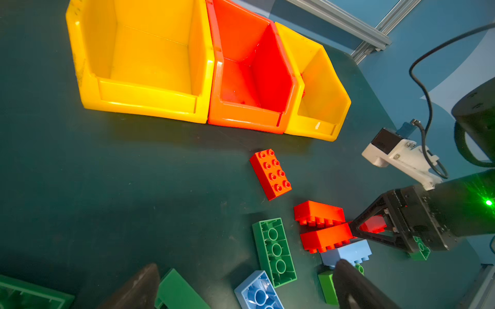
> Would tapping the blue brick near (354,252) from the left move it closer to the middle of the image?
no
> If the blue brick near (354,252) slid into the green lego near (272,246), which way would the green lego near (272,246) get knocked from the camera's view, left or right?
left
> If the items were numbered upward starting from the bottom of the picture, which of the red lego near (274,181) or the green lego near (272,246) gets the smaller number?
the green lego
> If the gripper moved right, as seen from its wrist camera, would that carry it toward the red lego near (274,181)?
yes
